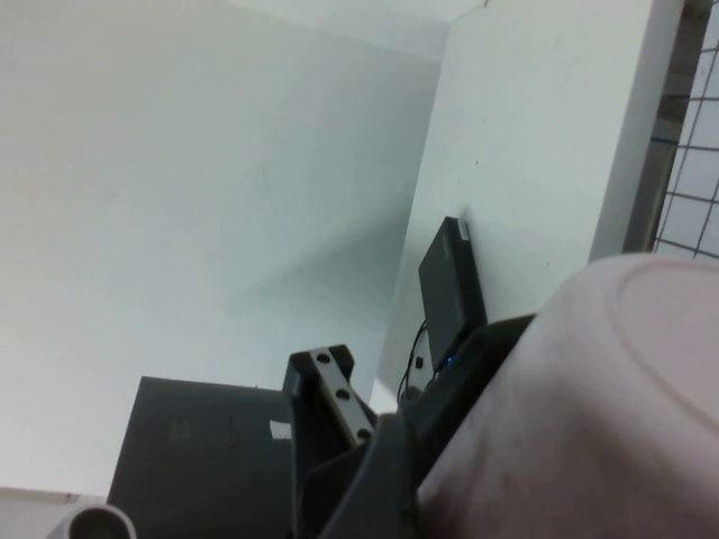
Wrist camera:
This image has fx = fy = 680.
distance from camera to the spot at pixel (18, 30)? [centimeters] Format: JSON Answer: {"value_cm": 101.7}
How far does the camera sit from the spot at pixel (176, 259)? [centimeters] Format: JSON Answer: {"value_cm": 114.7}
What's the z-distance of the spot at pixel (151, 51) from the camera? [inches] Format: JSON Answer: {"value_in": 41.7}
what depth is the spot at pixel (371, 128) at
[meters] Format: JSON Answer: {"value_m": 1.164}
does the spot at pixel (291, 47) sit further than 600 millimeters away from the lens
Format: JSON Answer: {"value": true}
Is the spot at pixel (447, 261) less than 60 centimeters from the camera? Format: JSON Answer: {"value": false}
